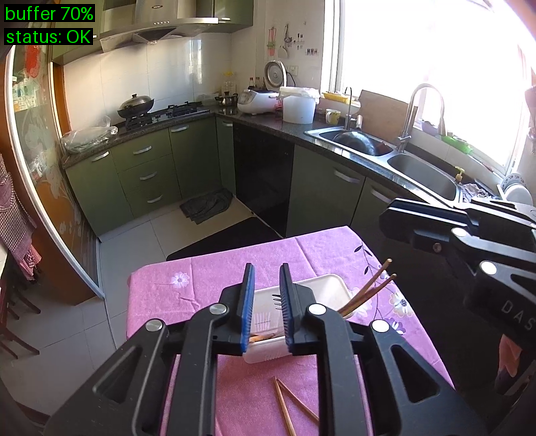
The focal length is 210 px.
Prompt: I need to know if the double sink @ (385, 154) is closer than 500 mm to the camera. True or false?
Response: false

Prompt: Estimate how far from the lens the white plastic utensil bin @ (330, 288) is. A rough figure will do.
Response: 243 mm

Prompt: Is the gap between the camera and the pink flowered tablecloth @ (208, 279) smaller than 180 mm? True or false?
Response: false

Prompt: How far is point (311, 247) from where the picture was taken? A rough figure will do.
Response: 497 mm

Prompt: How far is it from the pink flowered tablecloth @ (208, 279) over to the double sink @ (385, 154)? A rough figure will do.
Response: 898 mm

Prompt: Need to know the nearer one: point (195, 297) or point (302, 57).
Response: point (195, 297)

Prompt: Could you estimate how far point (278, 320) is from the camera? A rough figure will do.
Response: 209 mm

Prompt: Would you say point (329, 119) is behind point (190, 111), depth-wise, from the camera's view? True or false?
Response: false

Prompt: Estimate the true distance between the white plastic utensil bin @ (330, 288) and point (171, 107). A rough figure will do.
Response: 1890 mm

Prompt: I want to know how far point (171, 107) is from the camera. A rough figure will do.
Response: 1489 mm

